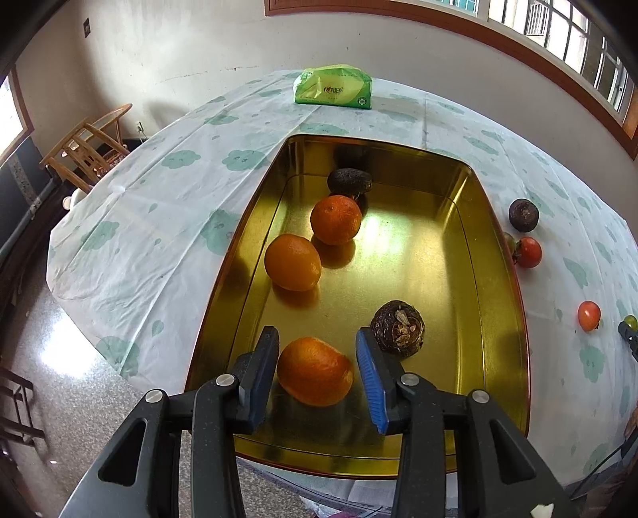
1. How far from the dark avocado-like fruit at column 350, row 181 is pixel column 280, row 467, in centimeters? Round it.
20
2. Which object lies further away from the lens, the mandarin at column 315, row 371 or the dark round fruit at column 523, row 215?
dark round fruit
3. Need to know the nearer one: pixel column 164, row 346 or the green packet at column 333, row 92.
pixel column 164, row 346
